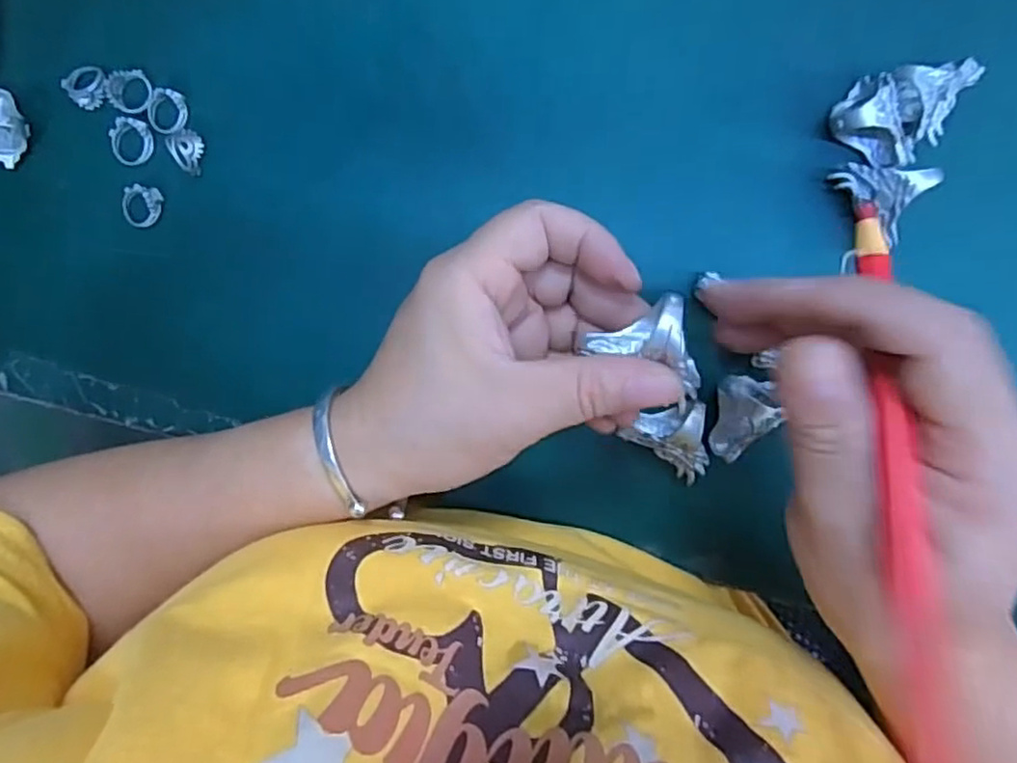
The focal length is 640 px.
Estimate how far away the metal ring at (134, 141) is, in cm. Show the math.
Edge pixels: (131, 117), (131, 167)
Actual size ~ 2.6 cm
Apparent size = 167 - 117 = 50 px
Distance from the camera = focal length * actual size / apparent size = 640 * 2.6 / 50 = 33.3 cm
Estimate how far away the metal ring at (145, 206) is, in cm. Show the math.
Edge pixels: (141, 184), (141, 229)
Actual size ~ 2.3 cm
Apparent size = 229 - 184 = 45 px
Distance from the camera = focal length * actual size / apparent size = 640 * 2.3 / 45 = 32.7 cm
